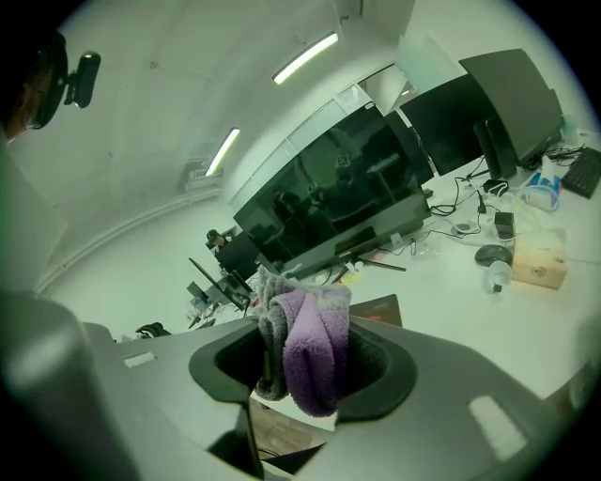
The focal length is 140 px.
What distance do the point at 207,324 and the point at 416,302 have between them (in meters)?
1.636

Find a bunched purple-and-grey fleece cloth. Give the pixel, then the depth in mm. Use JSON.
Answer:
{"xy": [315, 353], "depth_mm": 58}

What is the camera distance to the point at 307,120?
2.301 meters

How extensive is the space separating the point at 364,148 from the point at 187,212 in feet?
13.221

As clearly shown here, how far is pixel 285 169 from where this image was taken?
41.4 cm

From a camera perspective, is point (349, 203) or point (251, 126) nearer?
point (349, 203)

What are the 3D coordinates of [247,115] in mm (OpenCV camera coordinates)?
(-1192, -2881, 2435)

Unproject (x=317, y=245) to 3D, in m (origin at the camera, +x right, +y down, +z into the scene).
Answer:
(0.063, 0.009, 0.510)

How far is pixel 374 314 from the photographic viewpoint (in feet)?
1.088

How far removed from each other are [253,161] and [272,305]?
144.63 inches

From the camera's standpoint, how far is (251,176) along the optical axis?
3.154 m

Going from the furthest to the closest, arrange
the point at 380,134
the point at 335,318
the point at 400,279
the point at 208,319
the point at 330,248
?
the point at 208,319, the point at 330,248, the point at 400,279, the point at 380,134, the point at 335,318

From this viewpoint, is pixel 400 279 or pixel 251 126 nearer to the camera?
pixel 400 279

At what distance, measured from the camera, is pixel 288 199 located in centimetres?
45.8

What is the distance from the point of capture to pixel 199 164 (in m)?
2.723

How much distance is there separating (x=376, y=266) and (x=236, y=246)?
43.28 inches

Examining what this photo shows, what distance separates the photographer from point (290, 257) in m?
0.575

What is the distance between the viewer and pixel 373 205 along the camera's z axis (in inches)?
15.23
